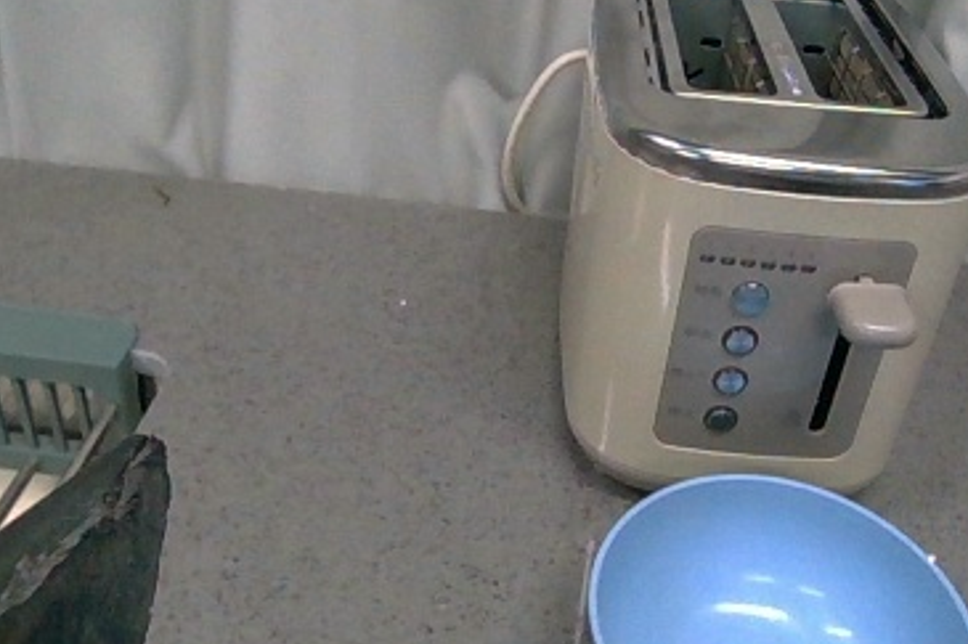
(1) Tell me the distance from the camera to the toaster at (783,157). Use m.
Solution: The toaster at (783,157) sits about 0.378 metres away.
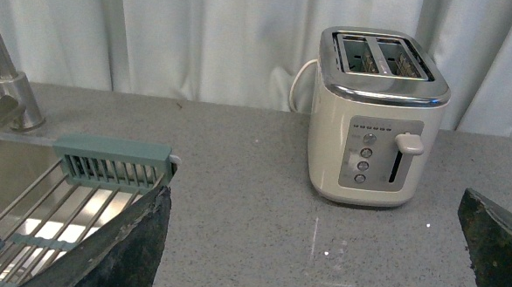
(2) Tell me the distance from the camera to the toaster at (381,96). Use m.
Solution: The toaster at (381,96) sits about 0.382 metres away.
